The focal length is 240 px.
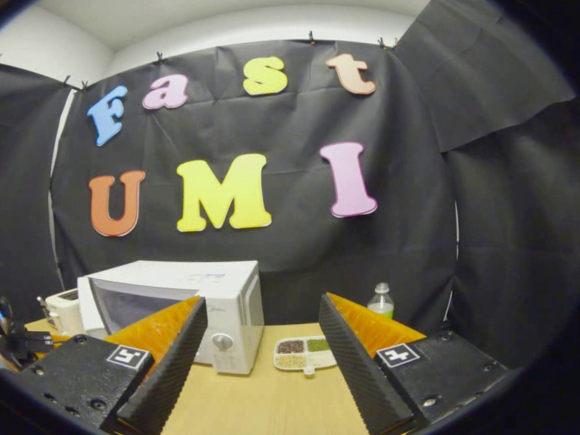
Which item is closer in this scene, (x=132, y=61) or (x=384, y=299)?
(x=384, y=299)

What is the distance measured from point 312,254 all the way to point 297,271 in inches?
3.22

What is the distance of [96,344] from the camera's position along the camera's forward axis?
53mm

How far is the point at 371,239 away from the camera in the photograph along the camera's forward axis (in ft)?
2.49

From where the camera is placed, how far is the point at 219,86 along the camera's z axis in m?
0.79

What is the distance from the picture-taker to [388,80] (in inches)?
29.80

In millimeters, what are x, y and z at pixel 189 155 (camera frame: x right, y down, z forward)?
(-377, -271, 784)

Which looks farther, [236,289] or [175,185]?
[175,185]

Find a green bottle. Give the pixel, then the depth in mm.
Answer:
(381, 301), 432 mm

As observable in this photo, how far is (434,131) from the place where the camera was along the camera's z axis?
74.2cm

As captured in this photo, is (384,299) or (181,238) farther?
(181,238)

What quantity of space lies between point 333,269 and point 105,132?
1.15 meters

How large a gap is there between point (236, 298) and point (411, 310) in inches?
27.91

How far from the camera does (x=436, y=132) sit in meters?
0.73

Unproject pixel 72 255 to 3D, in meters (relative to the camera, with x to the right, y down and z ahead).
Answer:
(-0.997, 0.224, 0.688)

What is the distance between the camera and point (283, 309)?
75.3 cm

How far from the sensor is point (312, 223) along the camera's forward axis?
0.77 m

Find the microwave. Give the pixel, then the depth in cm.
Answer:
(195, 278), 48.4 cm

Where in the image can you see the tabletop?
(253, 413)

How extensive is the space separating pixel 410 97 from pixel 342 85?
1.018ft
